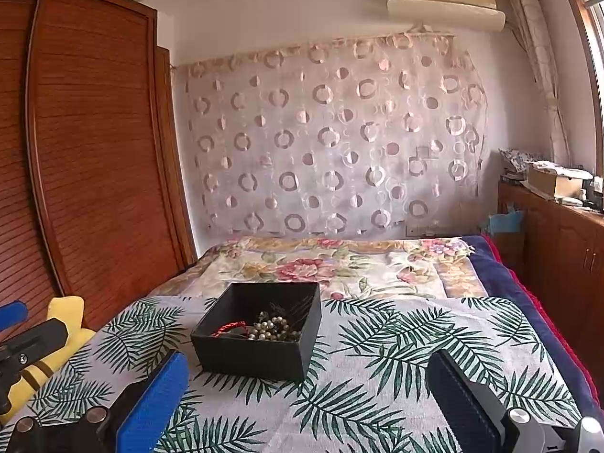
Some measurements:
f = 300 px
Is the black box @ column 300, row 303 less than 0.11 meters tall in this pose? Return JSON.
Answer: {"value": true}
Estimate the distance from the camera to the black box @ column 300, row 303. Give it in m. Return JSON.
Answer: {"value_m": 0.39}
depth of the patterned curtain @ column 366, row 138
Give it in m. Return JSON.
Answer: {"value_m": 1.90}
